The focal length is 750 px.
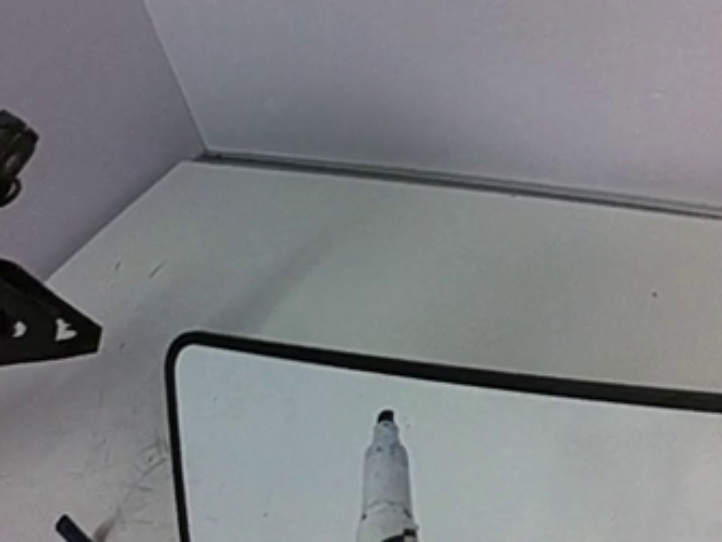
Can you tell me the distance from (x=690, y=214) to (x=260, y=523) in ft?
1.56

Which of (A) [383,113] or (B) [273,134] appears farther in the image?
(B) [273,134]

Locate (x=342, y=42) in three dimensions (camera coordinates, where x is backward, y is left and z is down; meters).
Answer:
(-0.743, 0.020, -0.236)

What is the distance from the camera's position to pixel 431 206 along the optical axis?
2.316 feet

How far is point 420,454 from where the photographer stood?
0.27 meters

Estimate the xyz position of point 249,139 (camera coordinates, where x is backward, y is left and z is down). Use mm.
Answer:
(-951, 145, -171)

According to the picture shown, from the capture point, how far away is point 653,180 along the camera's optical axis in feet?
2.07

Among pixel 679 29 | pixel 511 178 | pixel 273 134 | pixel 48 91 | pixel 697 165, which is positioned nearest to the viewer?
pixel 679 29

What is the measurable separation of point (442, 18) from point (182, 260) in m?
0.36

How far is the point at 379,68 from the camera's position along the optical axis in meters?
0.74

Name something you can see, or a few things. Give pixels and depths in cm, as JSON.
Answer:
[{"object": "marker", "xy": [388, 532], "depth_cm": 10.7}]

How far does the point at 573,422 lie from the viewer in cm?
23.3

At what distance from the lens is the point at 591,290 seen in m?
0.55

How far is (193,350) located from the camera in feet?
1.05

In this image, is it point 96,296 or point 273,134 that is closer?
point 96,296

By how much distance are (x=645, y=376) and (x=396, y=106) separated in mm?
410

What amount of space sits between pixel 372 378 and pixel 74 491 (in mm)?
376

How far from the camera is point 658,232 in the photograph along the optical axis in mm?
579
